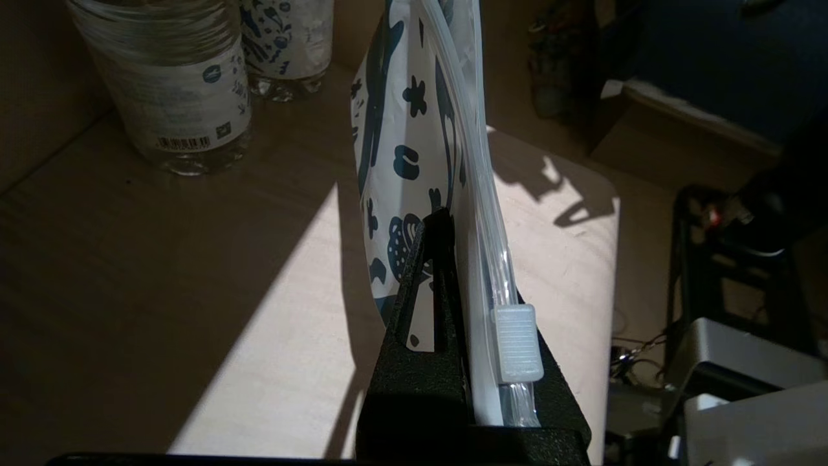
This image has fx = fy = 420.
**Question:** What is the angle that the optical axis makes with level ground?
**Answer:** 54 deg

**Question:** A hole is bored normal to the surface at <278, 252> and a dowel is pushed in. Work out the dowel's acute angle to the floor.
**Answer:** 90 deg

